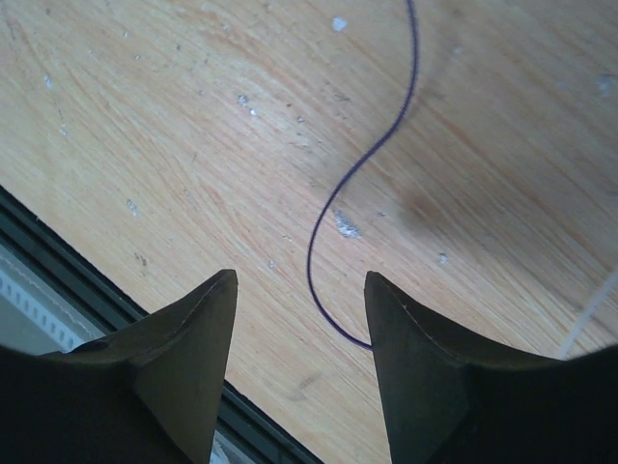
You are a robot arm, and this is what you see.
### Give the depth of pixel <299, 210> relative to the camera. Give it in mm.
188 mm

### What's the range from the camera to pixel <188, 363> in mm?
87 mm

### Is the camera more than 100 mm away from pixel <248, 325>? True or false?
true

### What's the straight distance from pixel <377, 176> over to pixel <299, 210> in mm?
43 mm

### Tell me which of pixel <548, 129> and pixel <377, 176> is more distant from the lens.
pixel <377, 176>

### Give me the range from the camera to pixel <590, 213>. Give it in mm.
137 mm

